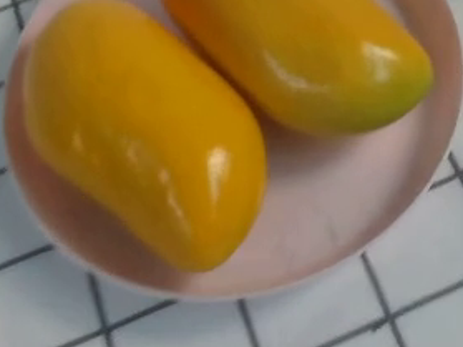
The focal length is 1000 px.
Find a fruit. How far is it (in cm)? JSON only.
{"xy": [131, 118], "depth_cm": 34.3}
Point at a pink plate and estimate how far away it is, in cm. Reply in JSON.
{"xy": [337, 193], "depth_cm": 38.3}
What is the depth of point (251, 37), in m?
0.362
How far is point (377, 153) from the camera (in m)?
0.391
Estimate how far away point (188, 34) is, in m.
0.382
